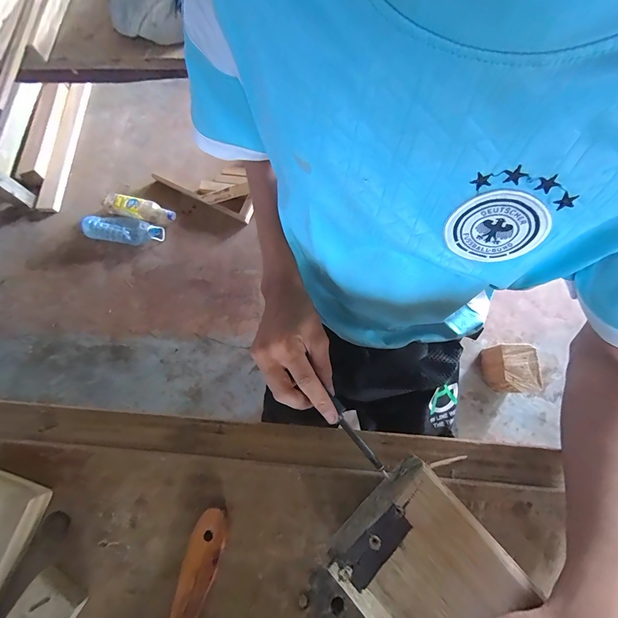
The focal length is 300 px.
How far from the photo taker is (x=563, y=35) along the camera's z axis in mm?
111

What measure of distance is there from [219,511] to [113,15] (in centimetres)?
87.9

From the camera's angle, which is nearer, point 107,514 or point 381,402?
point 107,514

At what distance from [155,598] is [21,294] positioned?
1404mm

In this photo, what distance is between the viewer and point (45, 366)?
3.563 feet

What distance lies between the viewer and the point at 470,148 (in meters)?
0.152

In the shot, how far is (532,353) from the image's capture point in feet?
3.042

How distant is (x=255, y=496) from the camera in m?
0.253

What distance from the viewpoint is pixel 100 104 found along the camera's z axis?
1339mm

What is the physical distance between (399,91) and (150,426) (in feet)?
1.067

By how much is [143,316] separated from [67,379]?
33.3cm

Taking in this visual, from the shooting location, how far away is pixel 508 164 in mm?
152

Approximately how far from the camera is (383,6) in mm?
124

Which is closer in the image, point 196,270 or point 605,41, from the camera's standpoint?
point 605,41

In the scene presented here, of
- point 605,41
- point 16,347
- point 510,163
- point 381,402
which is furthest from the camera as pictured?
point 16,347

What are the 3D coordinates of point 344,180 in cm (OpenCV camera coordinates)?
(2.2, -8.1, 19.0)

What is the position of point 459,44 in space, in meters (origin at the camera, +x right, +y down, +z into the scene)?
(0.061, -0.107, 0.121)

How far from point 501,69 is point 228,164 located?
1367 mm

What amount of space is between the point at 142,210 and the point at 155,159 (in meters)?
0.304

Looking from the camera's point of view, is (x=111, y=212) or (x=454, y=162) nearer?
(x=454, y=162)

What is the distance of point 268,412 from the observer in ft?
1.657

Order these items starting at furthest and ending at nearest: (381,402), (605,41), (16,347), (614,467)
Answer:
(16,347)
(381,402)
(614,467)
(605,41)

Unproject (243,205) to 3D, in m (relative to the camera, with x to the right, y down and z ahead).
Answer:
(-0.252, -0.398, 1.153)
